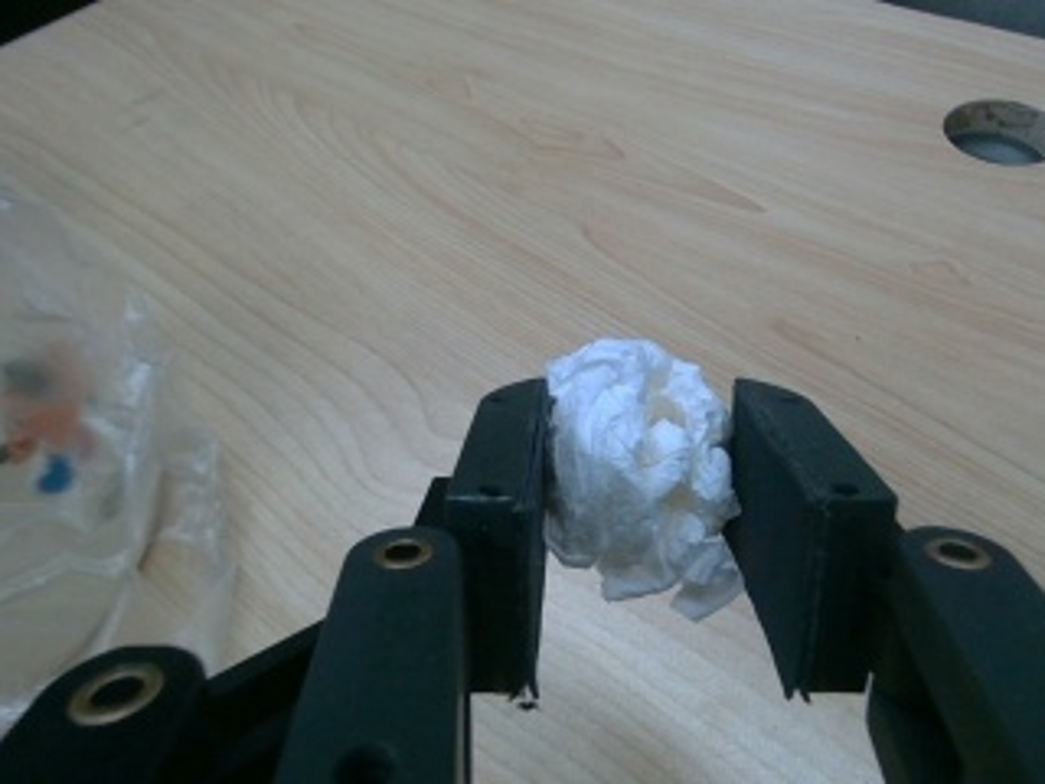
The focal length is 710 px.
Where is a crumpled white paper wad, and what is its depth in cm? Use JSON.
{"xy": [641, 468], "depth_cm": 9.1}
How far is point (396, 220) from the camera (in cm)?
31.5
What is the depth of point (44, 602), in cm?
18.4
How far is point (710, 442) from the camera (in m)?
0.096
